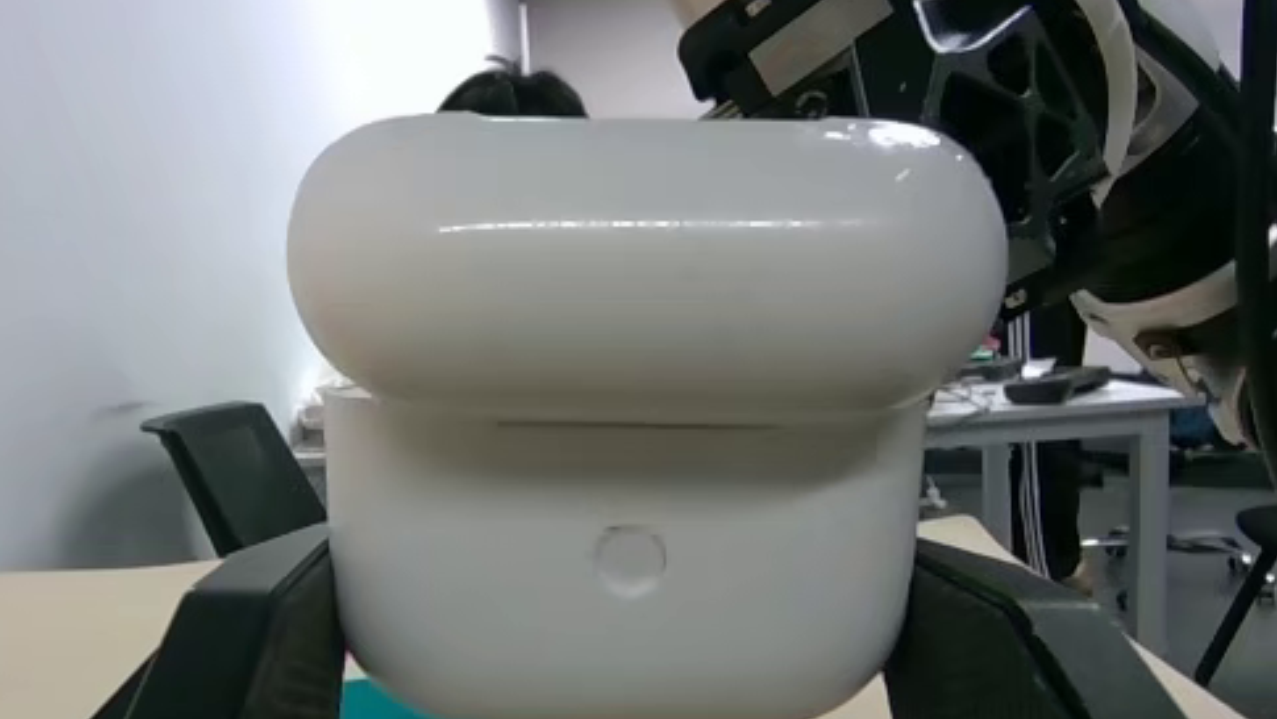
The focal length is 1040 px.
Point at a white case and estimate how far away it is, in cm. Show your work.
Pixel: (643, 454)
Endpoints: (328, 419), (925, 427)
Size in pixels = sqrt((925 - 328)^2 + (427 - 419)^2) = 597 px
Physical size: about 5.0 cm
Distance from the camera = focal length * physical size / size in pixels = 1040 * 5.0 / 597 = 8.7 cm
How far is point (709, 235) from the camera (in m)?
0.071
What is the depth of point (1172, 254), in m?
0.250
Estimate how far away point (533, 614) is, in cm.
8.7
